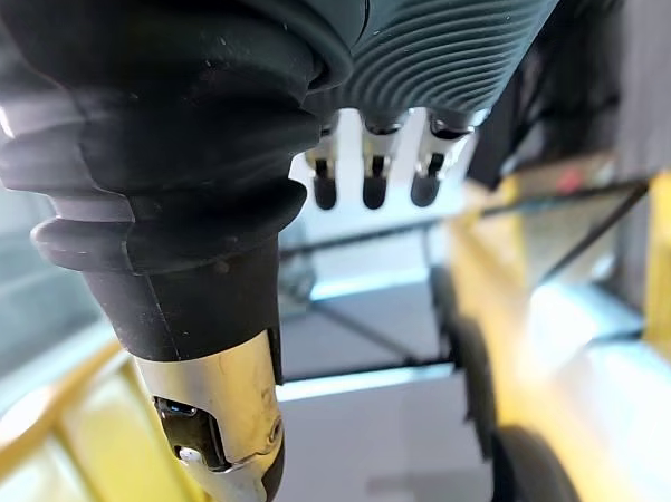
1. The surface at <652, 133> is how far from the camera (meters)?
0.973 meters
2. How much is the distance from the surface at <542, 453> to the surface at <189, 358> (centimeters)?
41.8 centimeters
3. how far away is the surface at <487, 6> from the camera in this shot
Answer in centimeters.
7.2 centimeters
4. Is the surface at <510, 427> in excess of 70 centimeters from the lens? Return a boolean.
false
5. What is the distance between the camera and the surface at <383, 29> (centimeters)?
7.2 centimeters
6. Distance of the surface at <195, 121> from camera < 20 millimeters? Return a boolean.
false
